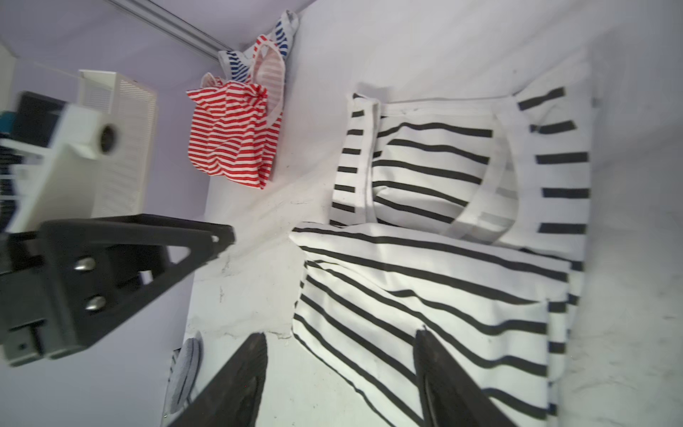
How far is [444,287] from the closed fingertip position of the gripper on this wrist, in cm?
10.0

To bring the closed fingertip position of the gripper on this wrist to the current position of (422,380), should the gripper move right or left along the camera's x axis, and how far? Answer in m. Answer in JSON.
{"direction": "right", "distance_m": 0.031}

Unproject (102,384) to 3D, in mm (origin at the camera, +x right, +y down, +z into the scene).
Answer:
(-516, 357, 524)

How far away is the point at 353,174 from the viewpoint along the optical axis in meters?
0.26

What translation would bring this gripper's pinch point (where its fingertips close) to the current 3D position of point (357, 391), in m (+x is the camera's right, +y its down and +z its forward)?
(0.018, 0.102, 0.122)

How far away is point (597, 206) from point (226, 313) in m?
0.49

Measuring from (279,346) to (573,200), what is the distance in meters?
0.33

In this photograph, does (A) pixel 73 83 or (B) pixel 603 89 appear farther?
(A) pixel 73 83

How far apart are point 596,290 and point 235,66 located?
62.5cm

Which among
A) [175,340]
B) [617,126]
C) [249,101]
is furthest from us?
[175,340]

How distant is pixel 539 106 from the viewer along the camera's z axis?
0.15 meters

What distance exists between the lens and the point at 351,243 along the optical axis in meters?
0.22

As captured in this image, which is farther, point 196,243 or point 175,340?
point 175,340

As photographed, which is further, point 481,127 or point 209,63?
point 209,63

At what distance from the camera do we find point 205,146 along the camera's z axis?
434mm

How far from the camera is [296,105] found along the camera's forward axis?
0.35 metres

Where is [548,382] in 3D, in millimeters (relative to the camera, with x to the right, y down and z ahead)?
(119, 91, 135)

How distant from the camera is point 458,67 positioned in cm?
19.2

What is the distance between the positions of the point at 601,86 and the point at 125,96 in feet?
1.83

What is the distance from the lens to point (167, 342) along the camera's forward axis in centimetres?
59.1

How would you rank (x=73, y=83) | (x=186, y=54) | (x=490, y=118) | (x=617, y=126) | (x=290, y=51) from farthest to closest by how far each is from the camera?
(x=186, y=54) > (x=73, y=83) > (x=290, y=51) > (x=490, y=118) > (x=617, y=126)

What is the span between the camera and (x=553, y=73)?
15.1cm

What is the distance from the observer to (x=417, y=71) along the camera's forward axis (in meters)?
0.22

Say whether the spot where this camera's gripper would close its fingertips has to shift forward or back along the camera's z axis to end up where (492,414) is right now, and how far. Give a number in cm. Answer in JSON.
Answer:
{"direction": "back", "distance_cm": 3.7}

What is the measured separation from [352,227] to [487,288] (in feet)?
0.38

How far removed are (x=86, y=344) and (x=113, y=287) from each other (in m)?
0.03

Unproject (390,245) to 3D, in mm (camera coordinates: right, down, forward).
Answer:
(43, 26, 193)
